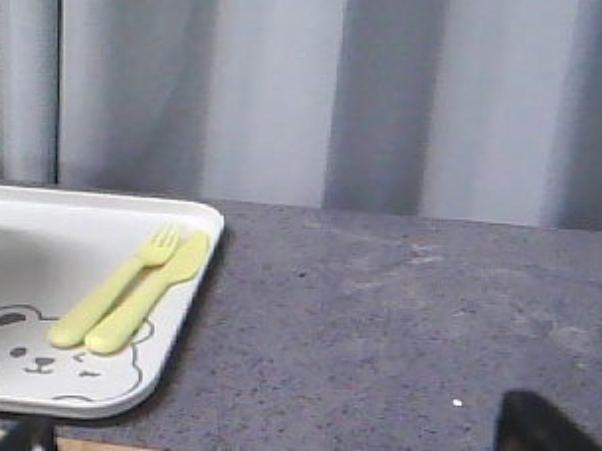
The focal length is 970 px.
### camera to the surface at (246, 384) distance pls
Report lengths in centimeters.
Its depth is about 53.5cm.

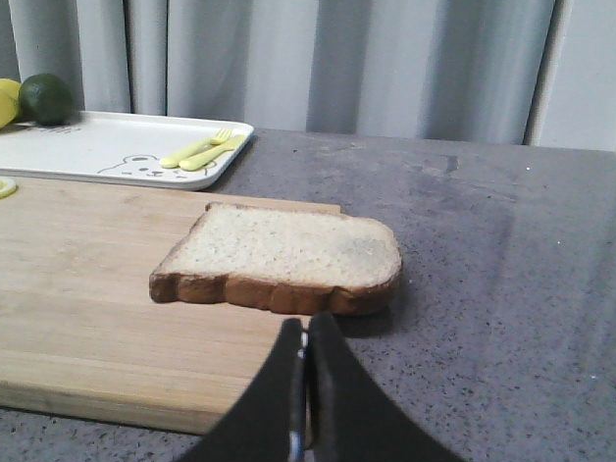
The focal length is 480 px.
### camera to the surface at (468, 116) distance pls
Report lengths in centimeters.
Its depth is about 74.2cm.

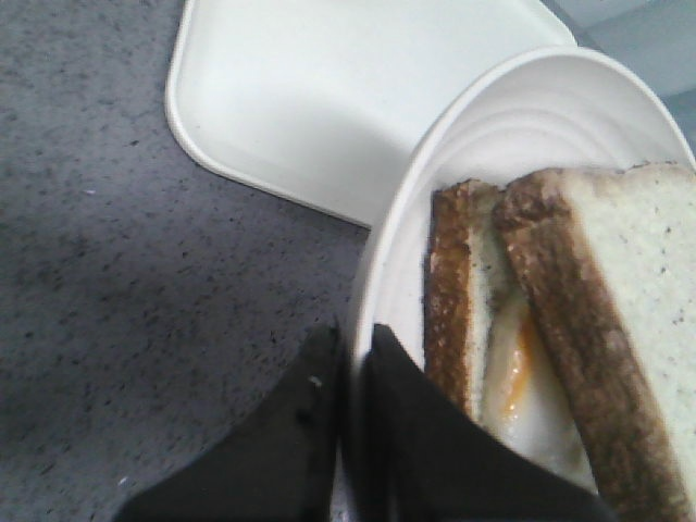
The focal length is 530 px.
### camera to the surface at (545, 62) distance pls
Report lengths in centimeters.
Its depth is about 15.3cm.

